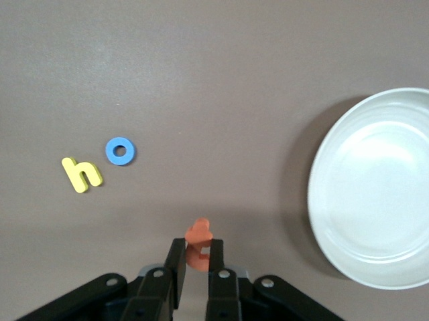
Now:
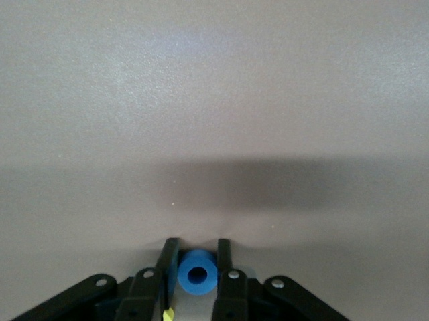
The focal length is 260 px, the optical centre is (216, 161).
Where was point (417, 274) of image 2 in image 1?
[264, 182]
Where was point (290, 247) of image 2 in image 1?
[188, 148]
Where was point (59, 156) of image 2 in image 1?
[46, 56]
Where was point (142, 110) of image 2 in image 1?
[110, 40]
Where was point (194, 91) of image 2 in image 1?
[146, 37]
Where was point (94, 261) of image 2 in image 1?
[54, 133]
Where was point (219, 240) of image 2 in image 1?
on the gripper
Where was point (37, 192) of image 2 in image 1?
[24, 77]
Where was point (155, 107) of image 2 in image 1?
[119, 40]
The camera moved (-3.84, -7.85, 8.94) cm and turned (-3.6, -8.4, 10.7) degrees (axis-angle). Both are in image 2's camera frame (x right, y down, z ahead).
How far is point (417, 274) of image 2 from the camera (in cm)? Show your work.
Match in image 1: (264, 182)
Lens distortion: small
Corrected for the turn = (264, 182) rotated by (3.6, 8.4, -10.7) degrees = (306, 153)
Disparity in y = 153 - 274 = -121 px
Pixels from centre = 153 - 161 = -8 px
Depth = (focal length * move down - pixels from centre * move ahead) / disparity = (260 * (-7.85) - (-8) * 8.94) / (-121) = (-2041 - (-71.52)) / (-121) = -1969.48 / (-121) = 16.3 cm
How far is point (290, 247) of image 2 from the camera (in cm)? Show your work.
Match in image 1: (188, 148)
Lens distortion: small
Corrected for the turn = (188, 148) rotated by (3.6, 8.4, -10.7) degrees = (223, 134)
Disparity in y = 134 - 247 = -113 px
Pixels from centre = 134 - 161 = -27 px
Depth = (focal length * move down - pixels from centre * move ahead) / disparity = (260 * (-7.85) - (-27) * 8.94) / (-113) = (-2041 - (-241.38)) / (-113) = -1799.62 / (-113) = 15.9 cm
